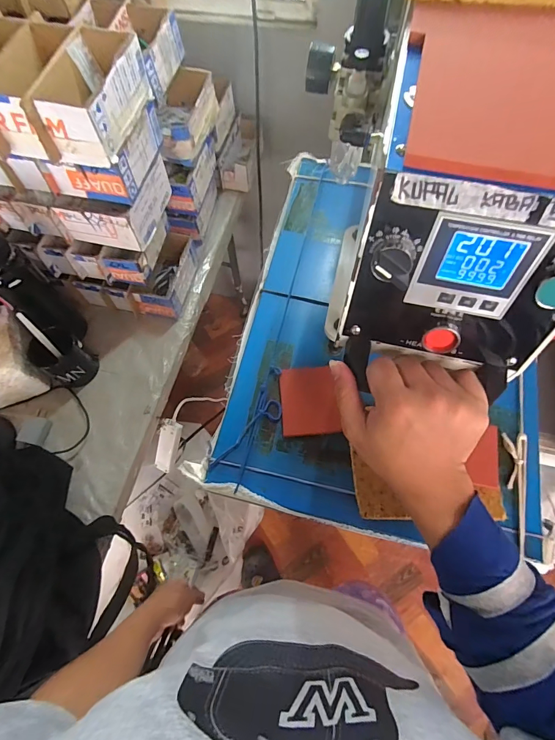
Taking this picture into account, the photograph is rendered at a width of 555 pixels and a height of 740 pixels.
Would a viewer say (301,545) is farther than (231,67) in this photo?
Yes

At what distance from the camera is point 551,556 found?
423 mm

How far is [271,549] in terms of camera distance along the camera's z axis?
1306 millimetres

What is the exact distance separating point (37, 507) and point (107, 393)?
0.242m

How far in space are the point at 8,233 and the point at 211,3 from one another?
609 millimetres

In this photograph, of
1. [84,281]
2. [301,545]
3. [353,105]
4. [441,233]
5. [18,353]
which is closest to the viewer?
[441,233]

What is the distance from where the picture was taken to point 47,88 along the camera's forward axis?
0.466 m

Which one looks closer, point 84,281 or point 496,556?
point 496,556

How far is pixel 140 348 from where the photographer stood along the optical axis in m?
0.763

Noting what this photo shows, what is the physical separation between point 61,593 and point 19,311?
1.483 feet

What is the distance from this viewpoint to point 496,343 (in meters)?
0.464

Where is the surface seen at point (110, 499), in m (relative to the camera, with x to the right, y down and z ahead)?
(-0.288, 0.223, 0.643)

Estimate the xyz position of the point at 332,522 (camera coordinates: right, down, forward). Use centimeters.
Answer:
(6.7, 18.5, 45.5)

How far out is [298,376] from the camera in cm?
50.5

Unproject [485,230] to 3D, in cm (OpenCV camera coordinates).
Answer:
(12.9, -8.6, 23.2)

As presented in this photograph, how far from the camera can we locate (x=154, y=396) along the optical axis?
0.718 metres

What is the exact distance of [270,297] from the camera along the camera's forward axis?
1.885 feet

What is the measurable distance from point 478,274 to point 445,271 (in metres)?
0.021

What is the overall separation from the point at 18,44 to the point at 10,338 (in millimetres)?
425

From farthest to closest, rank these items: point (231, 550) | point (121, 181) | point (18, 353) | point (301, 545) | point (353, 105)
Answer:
1. point (301, 545)
2. point (231, 550)
3. point (18, 353)
4. point (121, 181)
5. point (353, 105)

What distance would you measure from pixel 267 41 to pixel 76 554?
1022 mm

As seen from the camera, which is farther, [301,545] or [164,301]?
[301,545]

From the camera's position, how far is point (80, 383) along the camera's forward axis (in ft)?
2.392
